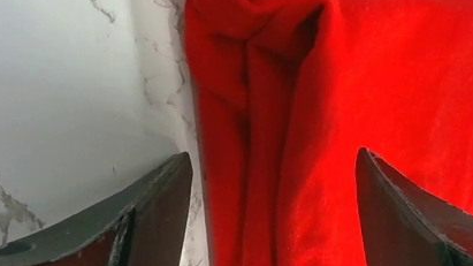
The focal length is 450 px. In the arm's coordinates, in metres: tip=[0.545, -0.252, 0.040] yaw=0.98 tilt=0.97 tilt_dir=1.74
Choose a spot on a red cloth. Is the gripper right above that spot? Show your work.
Red cloth: pixel (336, 43)
Going straight down, the gripper lands at: (270, 161)
Offset right in the image ≈ 0.007 m
Offset up in the image ≈ 0.041 m
Image right, in the arm's axes = (cos(yaw), sin(yaw)) = (cos(0.98), sin(0.98)) = (0.557, 0.830)
Image up, in the arm's axes = (-sin(yaw), cos(yaw)) = (-0.830, 0.557)
Move = offset right × image right + offset up × image up = 0.007 × (0.557, 0.830) + 0.041 × (-0.830, 0.557) = (-0.030, 0.029) m
Target = tip + move = (0.545, -0.252) + (-0.030, 0.029) = (0.515, -0.223) m
Distance to move = √((-0.030)² + 0.029²) = 0.042 m
Lined up (within 0.02 m)? 0.042 ≥ 0.02, so no
